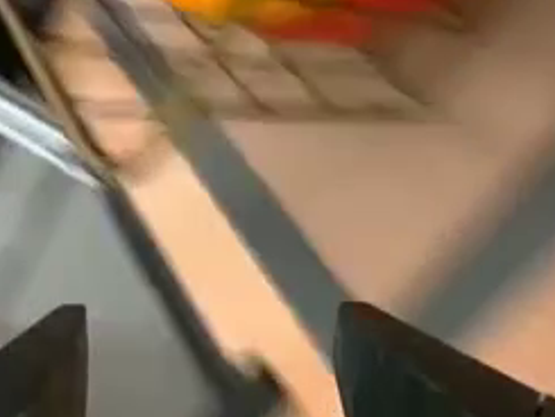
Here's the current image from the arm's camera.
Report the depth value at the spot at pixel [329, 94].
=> 0.278 meters
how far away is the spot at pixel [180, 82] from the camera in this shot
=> 0.341 meters
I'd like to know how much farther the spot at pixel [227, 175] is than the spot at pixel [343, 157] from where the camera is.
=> 0.042 meters
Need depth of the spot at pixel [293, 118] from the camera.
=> 0.290 meters
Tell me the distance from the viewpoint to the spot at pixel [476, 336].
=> 0.235 meters
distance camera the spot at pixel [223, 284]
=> 0.314 meters
